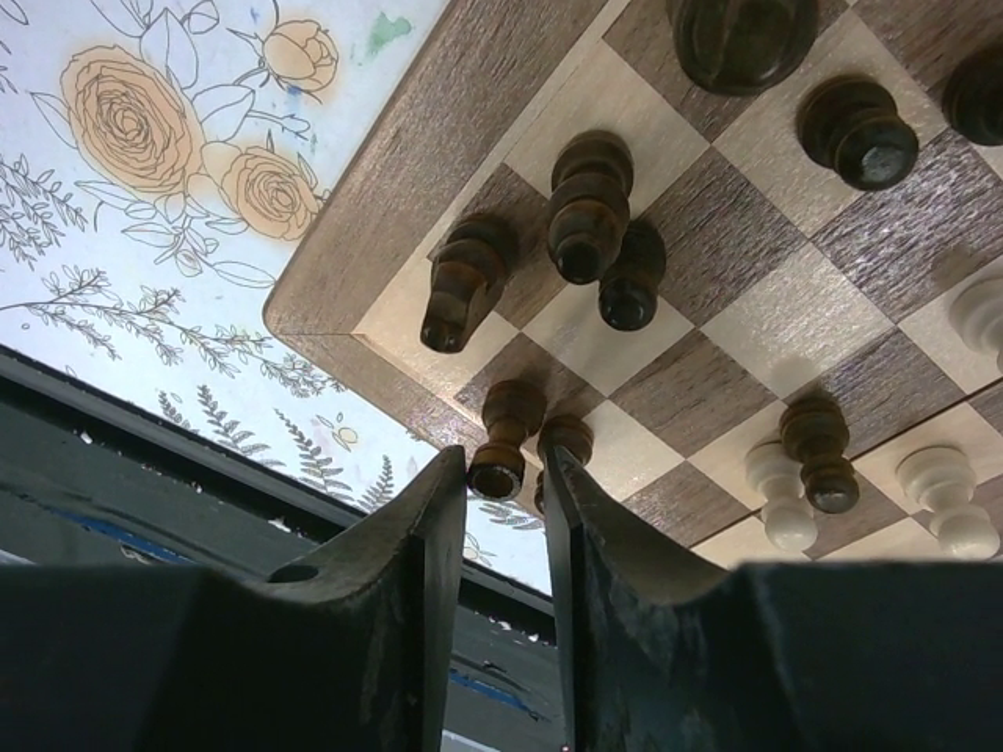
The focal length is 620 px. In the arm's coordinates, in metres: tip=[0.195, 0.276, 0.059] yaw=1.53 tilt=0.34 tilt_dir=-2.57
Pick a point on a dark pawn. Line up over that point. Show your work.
Dark pawn: pixel (510, 414)
Spot straight below the gripper: (500, 462)
Offset right in the image ≈ -0.001 m
Offset up in the image ≈ 0.003 m
Image right, in the arm's axes = (cos(yaw), sin(yaw)) = (cos(1.53), sin(1.53)) = (0.041, 0.999)
Image up, in the arm's axes = (-sin(yaw), cos(yaw)) = (-0.999, 0.041)
Move = offset right · image right + offset up · image up = -0.001 · (0.041, 0.999) + 0.003 · (-0.999, 0.041) = (-0.003, -0.001) m
New position = tip + move = (0.195, 0.276) + (-0.003, -0.001) = (0.192, 0.275) m
Distance to move = √((-0.003)² + (-0.001)²) = 0.003 m
Lined up before moving (within 0.02 m)? 0.003 < 0.02, so yes
